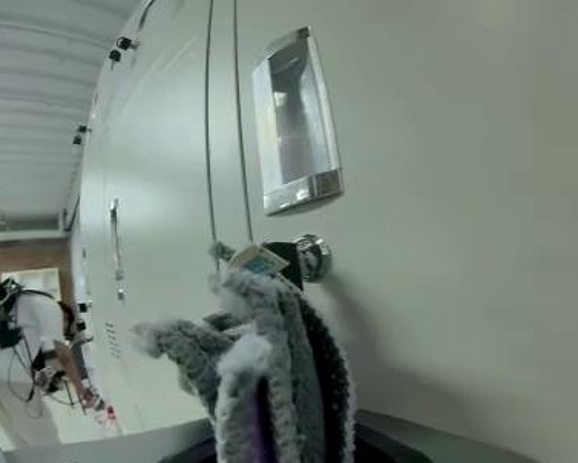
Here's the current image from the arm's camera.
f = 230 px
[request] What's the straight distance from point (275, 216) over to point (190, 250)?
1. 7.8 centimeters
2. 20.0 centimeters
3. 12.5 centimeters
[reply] 1
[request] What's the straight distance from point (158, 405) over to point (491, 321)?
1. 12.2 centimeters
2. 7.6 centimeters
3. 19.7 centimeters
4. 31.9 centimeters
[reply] 4
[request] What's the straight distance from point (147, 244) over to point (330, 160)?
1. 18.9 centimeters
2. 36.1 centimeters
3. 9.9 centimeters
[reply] 1
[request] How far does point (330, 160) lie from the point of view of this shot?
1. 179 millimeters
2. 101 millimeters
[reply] 2
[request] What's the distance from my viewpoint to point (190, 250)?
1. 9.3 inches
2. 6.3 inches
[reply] 2
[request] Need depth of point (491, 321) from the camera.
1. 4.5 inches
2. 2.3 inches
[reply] 2
